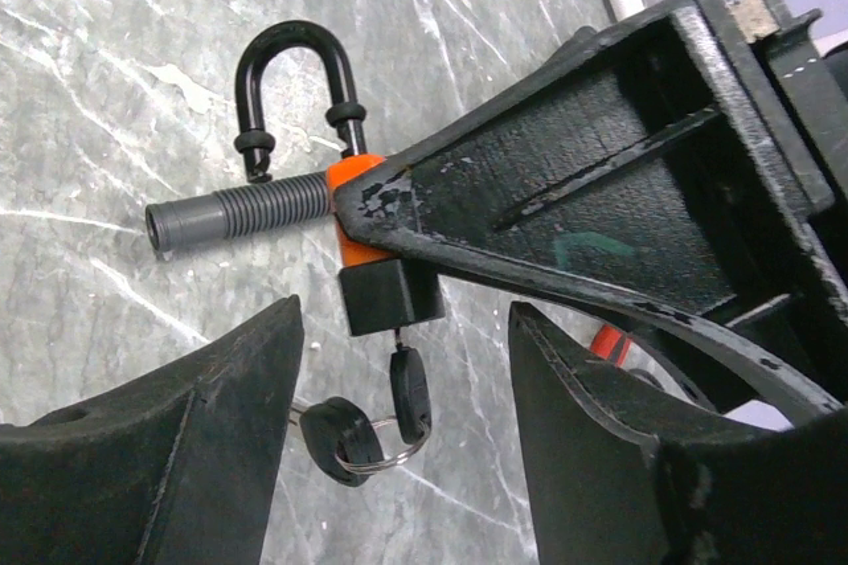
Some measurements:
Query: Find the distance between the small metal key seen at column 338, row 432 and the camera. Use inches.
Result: Approximately 6.0in.
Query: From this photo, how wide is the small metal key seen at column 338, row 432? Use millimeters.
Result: About 19mm across.
